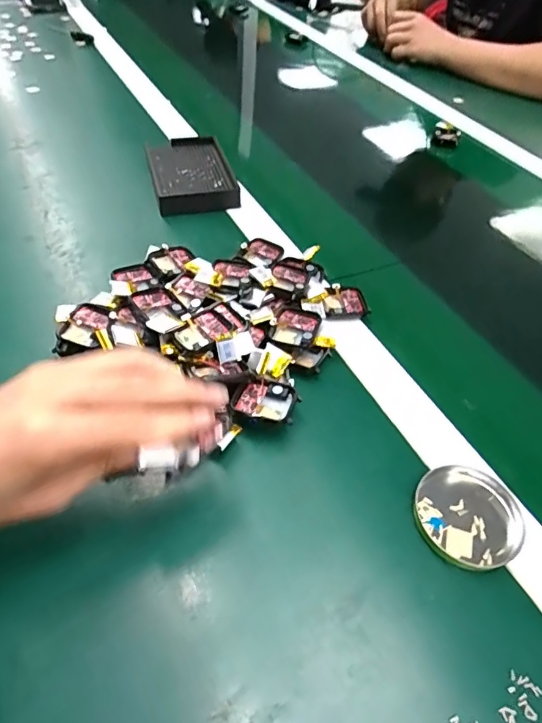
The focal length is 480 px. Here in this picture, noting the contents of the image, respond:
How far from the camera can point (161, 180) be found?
54.0 centimetres

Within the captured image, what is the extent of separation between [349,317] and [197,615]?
266 millimetres

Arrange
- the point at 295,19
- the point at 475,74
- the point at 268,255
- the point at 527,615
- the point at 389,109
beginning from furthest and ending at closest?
1. the point at 389,109
2. the point at 295,19
3. the point at 475,74
4. the point at 268,255
5. the point at 527,615

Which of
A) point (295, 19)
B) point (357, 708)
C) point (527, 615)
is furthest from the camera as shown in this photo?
point (295, 19)

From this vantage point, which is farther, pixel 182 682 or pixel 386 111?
pixel 386 111

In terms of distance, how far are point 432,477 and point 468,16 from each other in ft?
4.050

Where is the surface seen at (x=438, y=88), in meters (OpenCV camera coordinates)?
(0.345, -0.564, 0.982)

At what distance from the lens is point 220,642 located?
0.255m

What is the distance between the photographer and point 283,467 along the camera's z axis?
33.4 centimetres

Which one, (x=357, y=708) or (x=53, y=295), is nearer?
(x=357, y=708)

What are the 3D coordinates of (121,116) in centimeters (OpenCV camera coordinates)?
(-20.4, -33.4, 64.9)

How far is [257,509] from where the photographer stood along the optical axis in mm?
312

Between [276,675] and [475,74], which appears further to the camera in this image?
[475,74]

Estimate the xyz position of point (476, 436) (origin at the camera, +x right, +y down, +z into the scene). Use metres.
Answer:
(0.197, 0.072, 0.456)

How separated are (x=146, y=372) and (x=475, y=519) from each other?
0.748 ft

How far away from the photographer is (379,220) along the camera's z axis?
1339mm

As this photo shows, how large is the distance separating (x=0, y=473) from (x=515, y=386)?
16.18 inches

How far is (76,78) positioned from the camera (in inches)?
29.71

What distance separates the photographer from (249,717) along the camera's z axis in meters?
0.234

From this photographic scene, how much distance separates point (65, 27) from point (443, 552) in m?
1.125

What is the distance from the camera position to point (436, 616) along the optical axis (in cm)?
27.0

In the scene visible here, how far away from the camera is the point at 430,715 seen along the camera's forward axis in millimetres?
238

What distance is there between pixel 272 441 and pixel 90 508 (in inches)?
5.03
